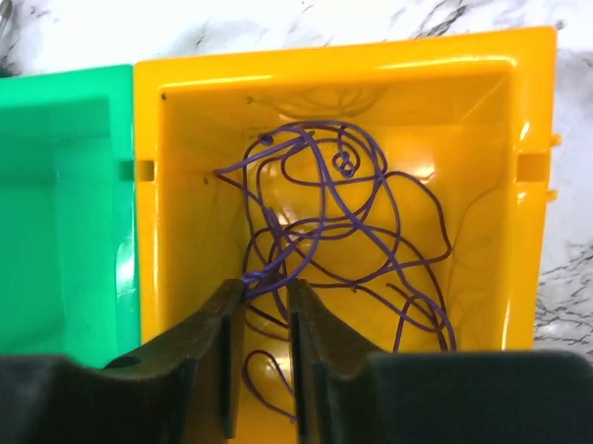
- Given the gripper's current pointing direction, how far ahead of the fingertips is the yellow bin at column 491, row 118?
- roughly 0.019 m
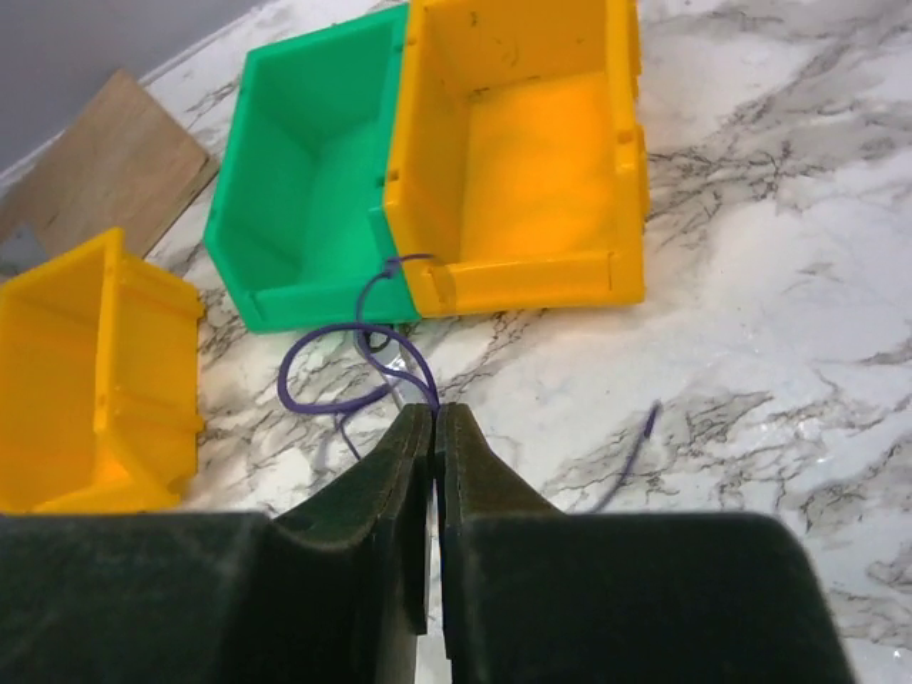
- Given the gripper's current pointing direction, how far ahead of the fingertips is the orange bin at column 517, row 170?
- roughly 0.226 m
